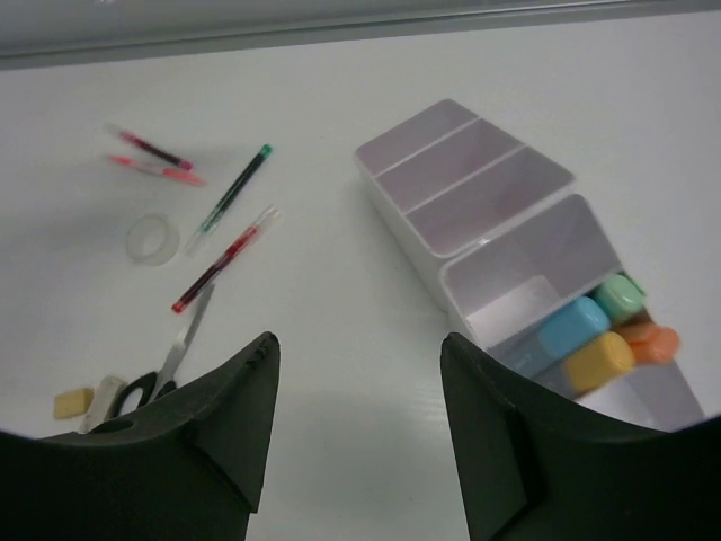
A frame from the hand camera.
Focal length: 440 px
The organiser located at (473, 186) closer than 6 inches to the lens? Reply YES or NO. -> NO.
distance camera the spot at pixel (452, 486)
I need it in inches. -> 13.0 inches.
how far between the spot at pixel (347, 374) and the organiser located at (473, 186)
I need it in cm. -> 18.6 centimeters.
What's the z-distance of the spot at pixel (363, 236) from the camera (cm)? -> 41.3 centimeters.
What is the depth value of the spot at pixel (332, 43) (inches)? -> 19.6 inches.
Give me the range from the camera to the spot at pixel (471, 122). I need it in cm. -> 32.1 centimeters.
